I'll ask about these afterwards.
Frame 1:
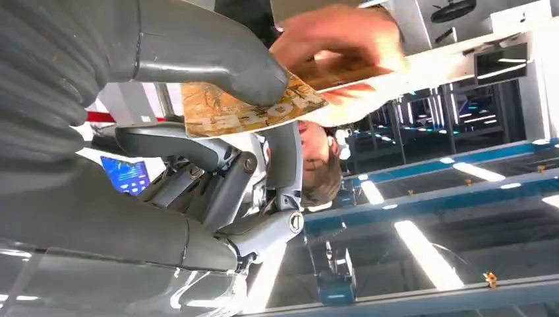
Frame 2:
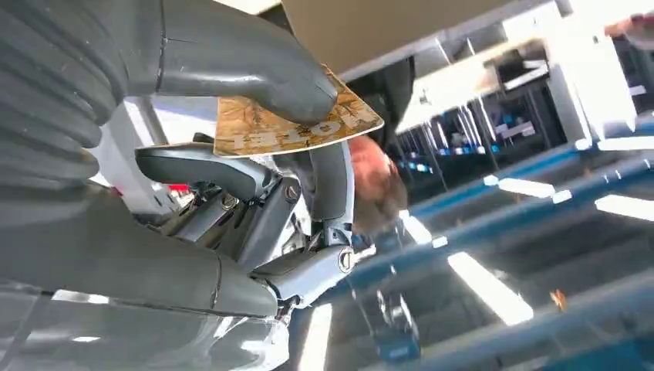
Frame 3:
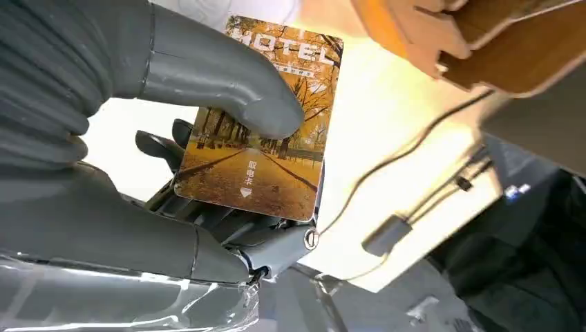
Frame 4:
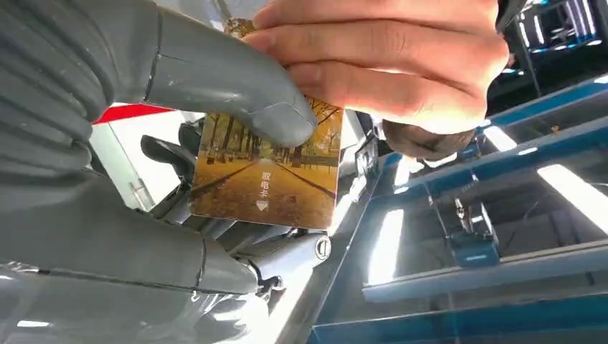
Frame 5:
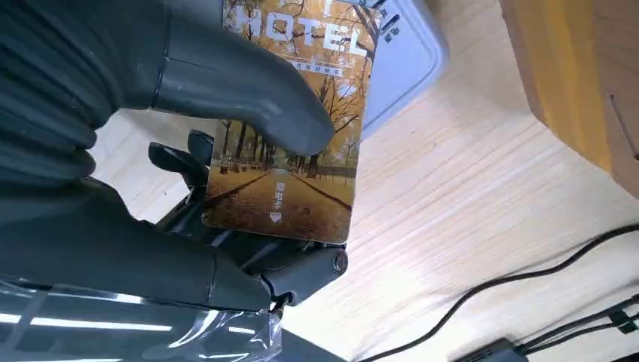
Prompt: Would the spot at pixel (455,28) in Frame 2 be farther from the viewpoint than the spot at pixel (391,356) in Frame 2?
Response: no

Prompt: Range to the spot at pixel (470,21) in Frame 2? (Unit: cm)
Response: The depth is 29 centimeters.

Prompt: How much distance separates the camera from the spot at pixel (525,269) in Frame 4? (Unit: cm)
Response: Approximately 199 centimeters.

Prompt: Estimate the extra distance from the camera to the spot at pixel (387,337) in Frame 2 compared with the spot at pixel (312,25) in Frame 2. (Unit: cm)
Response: 187 centimeters farther.

